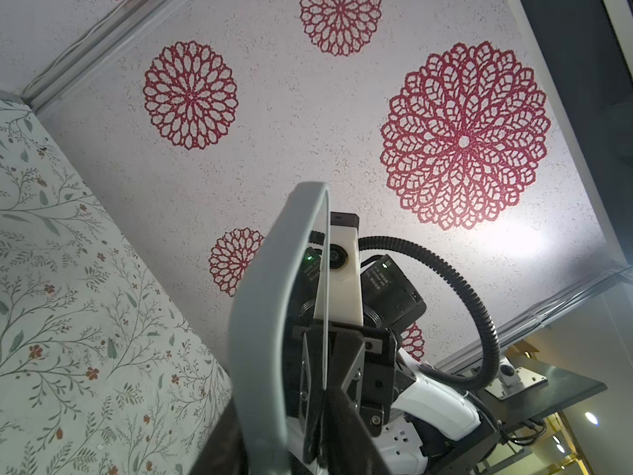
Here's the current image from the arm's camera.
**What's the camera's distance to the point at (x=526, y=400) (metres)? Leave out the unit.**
0.693

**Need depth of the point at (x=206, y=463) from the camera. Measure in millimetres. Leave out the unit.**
65

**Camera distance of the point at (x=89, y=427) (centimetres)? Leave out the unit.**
33.2

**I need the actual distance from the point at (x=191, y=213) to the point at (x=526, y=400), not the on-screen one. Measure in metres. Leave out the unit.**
0.856

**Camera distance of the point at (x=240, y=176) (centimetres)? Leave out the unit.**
66.2

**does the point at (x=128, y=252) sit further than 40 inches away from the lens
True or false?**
False

